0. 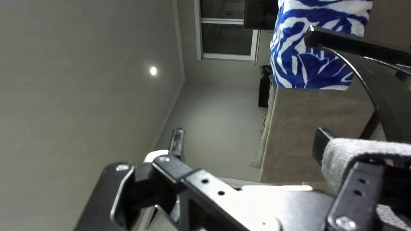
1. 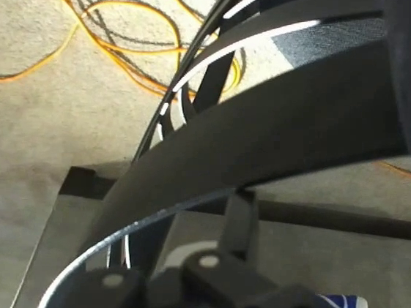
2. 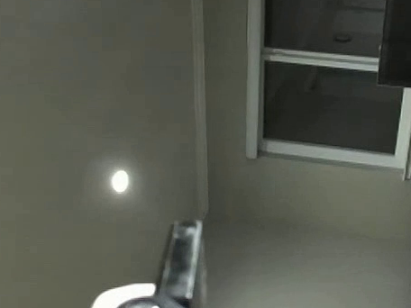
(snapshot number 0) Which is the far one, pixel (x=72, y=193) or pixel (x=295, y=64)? pixel (x=72, y=193)
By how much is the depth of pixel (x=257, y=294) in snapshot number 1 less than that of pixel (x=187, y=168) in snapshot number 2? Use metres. 4.54 m
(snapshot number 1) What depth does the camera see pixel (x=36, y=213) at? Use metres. roughly 2.13 m
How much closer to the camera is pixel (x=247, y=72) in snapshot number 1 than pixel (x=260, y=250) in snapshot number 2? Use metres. 3.37 m
